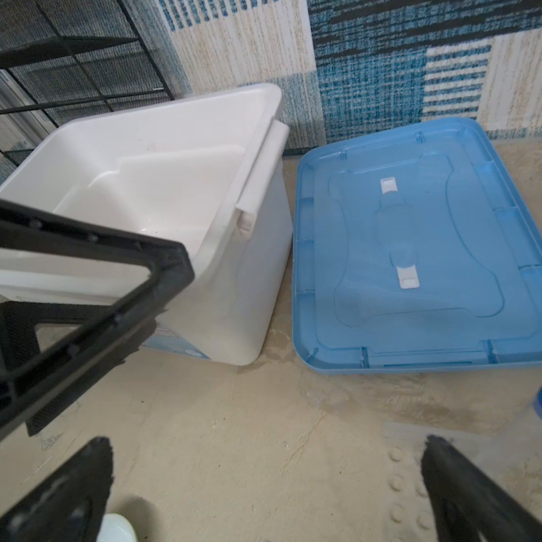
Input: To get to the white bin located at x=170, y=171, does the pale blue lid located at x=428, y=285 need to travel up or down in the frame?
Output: up
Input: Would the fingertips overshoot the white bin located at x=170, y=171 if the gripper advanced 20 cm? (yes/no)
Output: no
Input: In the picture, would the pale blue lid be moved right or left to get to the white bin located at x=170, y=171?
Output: left
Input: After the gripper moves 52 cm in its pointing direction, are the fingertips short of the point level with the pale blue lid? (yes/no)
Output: no
